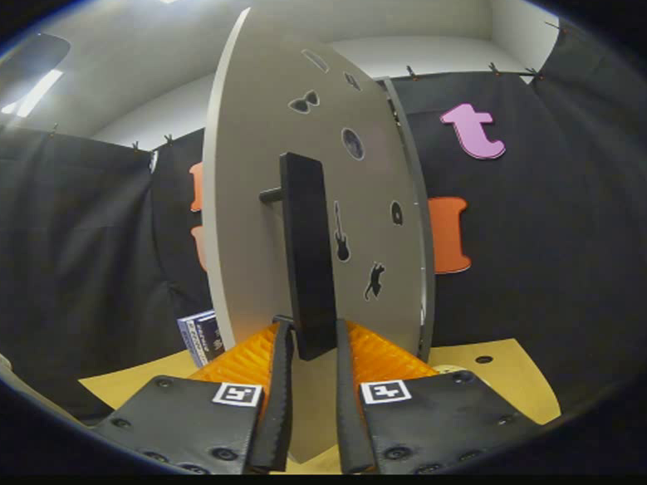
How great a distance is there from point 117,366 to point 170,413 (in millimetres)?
1372

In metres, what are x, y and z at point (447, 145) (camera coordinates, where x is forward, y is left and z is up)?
(0.797, -0.421, 0.368)

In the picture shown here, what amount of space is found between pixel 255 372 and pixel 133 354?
4.426ft

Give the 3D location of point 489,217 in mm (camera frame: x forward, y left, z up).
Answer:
(761, -538, 88)

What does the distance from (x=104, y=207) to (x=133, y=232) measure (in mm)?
205

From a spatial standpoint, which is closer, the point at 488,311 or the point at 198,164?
the point at 488,311

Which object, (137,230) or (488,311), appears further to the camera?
(137,230)

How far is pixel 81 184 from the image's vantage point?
31.95 inches

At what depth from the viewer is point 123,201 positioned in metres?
1.020

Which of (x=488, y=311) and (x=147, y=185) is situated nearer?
(x=488, y=311)

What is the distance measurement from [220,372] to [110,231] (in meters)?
1.268

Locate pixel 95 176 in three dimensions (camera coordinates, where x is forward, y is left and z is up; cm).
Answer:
(87.3, 102.4, 33.0)

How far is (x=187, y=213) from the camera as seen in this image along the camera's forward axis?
109.2 cm

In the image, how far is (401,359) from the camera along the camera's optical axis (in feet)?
0.323

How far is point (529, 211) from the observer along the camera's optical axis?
2.309 ft

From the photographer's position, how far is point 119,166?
98.4 cm

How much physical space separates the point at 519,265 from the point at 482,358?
360mm

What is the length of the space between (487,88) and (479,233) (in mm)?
643

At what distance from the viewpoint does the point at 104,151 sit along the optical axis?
2.916 feet

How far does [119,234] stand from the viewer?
0.996 meters

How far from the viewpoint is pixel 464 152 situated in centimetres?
77.8
